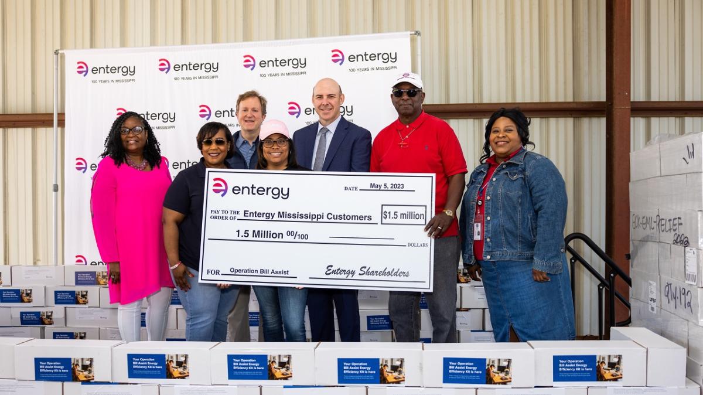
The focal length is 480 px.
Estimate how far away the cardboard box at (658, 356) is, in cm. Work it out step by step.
Opposite edges: (611, 328), (684, 385)
Physical size ≈ 37.5 cm
Apparent size = √((684 - 611)² + (385 - 328)²) = 93 px
Distance = focal length × physical size / apparent size = 480 × 37.5 / 93 = 193.5 cm
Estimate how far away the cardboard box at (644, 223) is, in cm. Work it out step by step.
Opposite edges: (644, 210), (644, 241)
Physical size ≈ 15.5 cm
Apparent size = 241 - 210 = 31 px
Distance = focal length × physical size / apparent size = 480 × 15.5 / 31 = 240.0 cm
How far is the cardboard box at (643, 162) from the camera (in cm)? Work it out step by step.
Opposite edges: (645, 146), (645, 179)
Physical size ≈ 16.4 cm
Apparent size = 179 - 146 = 33 px
Distance = focal length × physical size / apparent size = 480 × 16.4 / 33 = 238.5 cm
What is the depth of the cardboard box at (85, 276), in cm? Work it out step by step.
Opposite edges: (64, 275), (107, 275)
Physical size ≈ 37.3 cm
Apparent size = 107 - 64 = 43 px
Distance = focal length × physical size / apparent size = 480 × 37.3 / 43 = 416.4 cm
